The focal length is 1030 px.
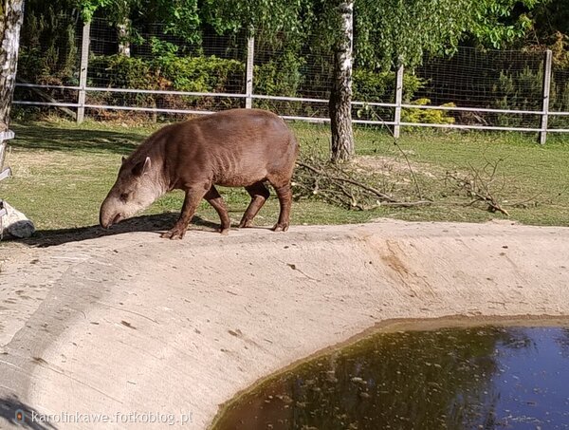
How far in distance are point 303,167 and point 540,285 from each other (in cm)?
401

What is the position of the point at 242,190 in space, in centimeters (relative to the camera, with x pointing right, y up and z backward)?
(-55, 32, -1346)

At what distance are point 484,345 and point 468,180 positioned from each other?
4843 millimetres

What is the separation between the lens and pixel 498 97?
23.4 metres

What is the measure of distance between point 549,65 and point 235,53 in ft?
23.0

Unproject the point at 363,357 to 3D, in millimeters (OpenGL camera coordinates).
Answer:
(642, -1153, -8312)

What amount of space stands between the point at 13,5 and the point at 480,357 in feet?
15.7

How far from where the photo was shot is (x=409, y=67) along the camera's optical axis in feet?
74.4

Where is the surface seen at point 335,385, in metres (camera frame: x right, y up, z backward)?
(0.37, -1.26, -7.55)

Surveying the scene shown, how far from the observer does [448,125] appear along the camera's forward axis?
22.1 m

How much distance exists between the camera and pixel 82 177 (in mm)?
14281

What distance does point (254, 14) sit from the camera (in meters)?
14.6

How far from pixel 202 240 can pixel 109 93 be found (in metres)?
13.4

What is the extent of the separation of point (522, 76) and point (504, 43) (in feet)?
10.3

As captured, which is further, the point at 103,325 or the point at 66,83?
the point at 66,83

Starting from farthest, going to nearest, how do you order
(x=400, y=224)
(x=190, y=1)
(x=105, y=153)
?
1. (x=190, y=1)
2. (x=105, y=153)
3. (x=400, y=224)

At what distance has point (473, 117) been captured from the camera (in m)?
23.2

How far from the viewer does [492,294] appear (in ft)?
32.5

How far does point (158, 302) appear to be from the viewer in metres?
7.55

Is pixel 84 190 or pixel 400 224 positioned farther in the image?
pixel 84 190

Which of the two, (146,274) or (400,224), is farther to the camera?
(400,224)

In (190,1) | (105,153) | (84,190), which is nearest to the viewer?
(84,190)

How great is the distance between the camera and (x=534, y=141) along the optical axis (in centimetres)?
2239
